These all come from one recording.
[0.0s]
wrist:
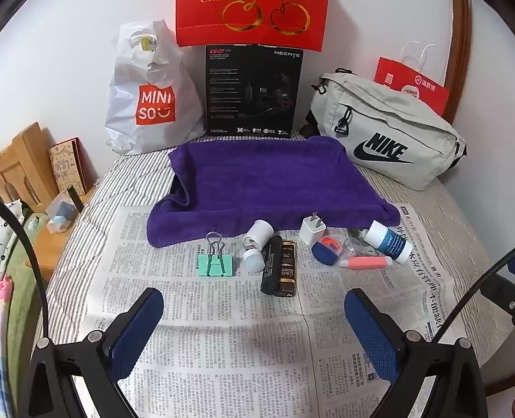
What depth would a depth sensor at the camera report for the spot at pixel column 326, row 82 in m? Its depth is about 0.438 metres.
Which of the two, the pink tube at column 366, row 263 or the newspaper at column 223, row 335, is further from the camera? Probably the pink tube.
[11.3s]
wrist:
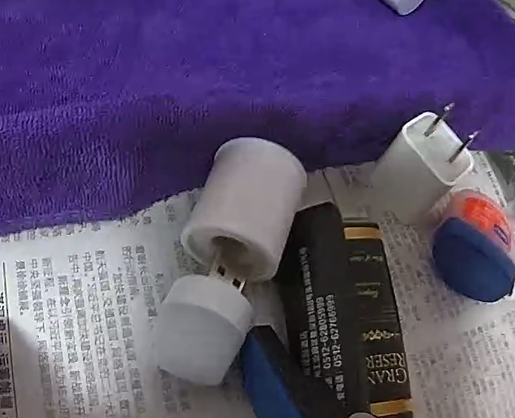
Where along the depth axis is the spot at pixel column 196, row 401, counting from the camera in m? 0.115 metres from the camera.
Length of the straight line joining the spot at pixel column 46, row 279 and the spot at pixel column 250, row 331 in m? About 0.059 metres apart.
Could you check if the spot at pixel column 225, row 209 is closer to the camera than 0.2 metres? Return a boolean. True
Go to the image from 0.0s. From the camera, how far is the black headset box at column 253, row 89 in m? Roughly 0.437 metres from the viewpoint.
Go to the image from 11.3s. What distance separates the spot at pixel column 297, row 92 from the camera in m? Close to 0.133 metres.
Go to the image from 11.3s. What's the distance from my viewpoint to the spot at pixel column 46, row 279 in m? It's about 0.120 metres away.
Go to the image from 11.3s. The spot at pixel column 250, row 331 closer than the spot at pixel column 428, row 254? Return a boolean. True
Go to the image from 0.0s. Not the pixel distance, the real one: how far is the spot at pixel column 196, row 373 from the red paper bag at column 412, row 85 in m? That's roughly 0.728 metres.
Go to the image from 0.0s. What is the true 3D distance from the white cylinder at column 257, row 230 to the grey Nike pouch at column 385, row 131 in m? They're about 0.362 metres apart.
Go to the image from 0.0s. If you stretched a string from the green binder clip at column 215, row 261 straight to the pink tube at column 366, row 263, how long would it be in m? They're about 0.197 metres apart.
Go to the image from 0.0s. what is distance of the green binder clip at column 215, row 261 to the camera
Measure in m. I'd say 0.247 metres.
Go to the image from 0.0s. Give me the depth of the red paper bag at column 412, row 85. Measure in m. 0.397 metres, roughly.
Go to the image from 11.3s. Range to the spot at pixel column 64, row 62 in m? Maybe 0.158 metres.
